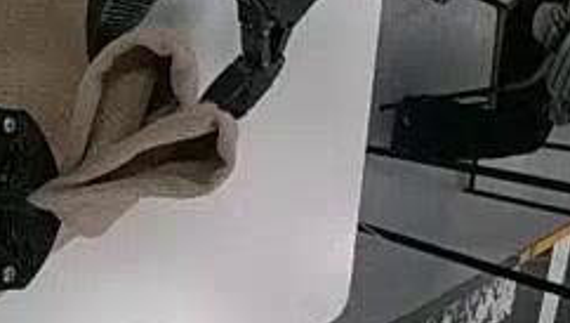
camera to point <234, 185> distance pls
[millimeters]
Depth: 495 millimeters.
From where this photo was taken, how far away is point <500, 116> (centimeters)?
It's 195 centimeters away.
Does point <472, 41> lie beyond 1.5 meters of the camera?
yes
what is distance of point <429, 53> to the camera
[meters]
It's 2.41 meters away.
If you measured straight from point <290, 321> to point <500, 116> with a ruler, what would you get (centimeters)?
roughly 159 centimeters
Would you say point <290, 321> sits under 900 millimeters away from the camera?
yes
